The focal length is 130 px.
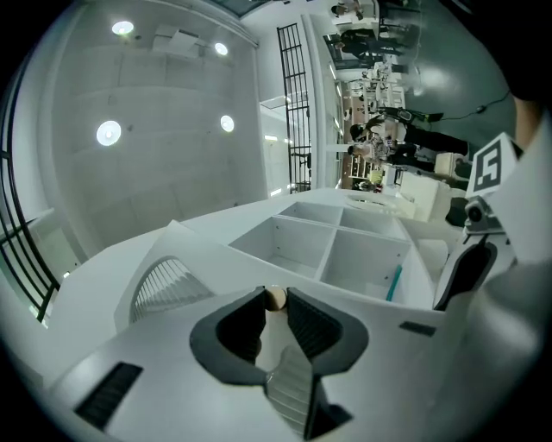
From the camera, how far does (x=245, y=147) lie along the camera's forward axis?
15.483ft

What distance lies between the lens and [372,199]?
1.519 meters

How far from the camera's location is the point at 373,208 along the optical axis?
1252 mm

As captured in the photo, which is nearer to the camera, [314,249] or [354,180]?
[314,249]

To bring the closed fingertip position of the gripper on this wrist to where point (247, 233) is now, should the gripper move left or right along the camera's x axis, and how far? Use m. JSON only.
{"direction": "left", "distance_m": 0.114}

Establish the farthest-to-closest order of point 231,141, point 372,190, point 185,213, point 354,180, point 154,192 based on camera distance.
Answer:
point 354,180 → point 372,190 → point 231,141 → point 185,213 → point 154,192

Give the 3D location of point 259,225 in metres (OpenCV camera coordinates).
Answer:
(-0.067, 0.013, 0.561)

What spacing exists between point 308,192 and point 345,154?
6577 mm

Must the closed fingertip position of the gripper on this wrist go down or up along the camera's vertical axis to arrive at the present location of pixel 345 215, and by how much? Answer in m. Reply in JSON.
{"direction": "up", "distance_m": 0.097}

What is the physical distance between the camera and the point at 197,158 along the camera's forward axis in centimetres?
380.8

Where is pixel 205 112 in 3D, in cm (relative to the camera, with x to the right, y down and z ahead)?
(-241.7, -387.1, 343.1)

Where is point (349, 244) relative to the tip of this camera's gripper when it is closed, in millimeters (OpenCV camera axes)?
(299, 36, 376)

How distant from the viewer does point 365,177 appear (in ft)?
21.141

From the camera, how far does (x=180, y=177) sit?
353.6cm

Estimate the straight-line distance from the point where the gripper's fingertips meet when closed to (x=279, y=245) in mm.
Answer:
579

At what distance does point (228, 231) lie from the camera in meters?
1.073

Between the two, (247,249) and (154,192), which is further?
(154,192)

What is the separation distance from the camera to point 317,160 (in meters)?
4.009

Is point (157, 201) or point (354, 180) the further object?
point (354, 180)

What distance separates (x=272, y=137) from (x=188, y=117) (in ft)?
11.483

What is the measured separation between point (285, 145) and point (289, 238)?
6858 mm

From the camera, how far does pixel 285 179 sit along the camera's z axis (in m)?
6.707

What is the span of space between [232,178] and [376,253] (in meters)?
5.569

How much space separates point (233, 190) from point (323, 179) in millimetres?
3612

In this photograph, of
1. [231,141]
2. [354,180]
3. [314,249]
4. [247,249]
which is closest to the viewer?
[247,249]

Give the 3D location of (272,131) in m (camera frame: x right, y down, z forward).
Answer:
(-0.117, -4.160, 5.219)

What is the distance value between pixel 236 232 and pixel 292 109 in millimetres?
4921
